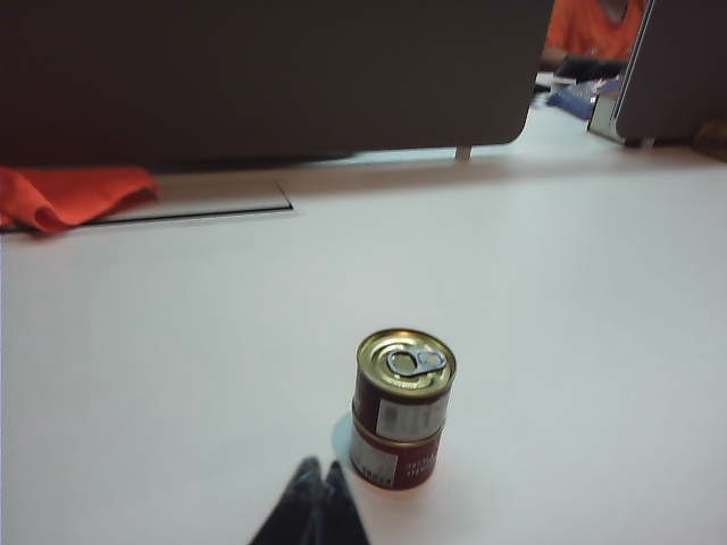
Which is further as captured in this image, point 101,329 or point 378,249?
point 378,249

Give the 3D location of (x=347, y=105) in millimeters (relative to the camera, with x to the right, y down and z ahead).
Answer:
(-35, -229, 699)

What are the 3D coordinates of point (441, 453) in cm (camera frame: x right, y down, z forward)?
(4.2, 11.1, 31.8)

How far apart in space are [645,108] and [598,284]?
1.888ft

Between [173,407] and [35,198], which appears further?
[35,198]

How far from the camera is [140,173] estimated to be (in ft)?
1.971

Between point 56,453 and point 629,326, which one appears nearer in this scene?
point 56,453

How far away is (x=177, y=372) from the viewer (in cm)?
36.1

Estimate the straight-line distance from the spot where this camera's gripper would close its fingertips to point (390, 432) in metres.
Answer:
0.182

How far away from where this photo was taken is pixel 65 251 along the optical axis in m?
0.486

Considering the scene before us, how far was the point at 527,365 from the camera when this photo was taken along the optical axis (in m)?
0.399

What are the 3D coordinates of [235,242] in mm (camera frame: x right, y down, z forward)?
(-141, -32, 529)

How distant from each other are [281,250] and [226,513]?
291 mm

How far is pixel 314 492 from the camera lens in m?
0.287

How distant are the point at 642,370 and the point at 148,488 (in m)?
0.356

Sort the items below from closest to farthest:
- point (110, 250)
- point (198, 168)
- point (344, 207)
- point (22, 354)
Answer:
1. point (22, 354)
2. point (110, 250)
3. point (344, 207)
4. point (198, 168)

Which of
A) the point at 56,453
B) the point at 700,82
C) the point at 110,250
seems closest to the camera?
the point at 56,453

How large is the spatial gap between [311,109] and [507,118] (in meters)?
0.320

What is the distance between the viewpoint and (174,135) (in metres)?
0.639

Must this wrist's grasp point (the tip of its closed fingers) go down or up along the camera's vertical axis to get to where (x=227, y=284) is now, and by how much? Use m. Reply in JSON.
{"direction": "up", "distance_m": 0.029}

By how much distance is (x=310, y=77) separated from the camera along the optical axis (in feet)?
2.171

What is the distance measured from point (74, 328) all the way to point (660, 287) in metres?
0.530

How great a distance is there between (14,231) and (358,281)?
347 millimetres

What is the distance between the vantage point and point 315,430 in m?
0.326

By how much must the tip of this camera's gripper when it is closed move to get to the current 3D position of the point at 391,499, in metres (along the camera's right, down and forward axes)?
(0.019, 0.088, 0.194)

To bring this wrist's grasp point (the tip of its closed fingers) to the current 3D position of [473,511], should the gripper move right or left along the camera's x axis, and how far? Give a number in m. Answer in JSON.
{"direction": "right", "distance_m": 0.064}

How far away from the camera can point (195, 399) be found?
0.341 metres
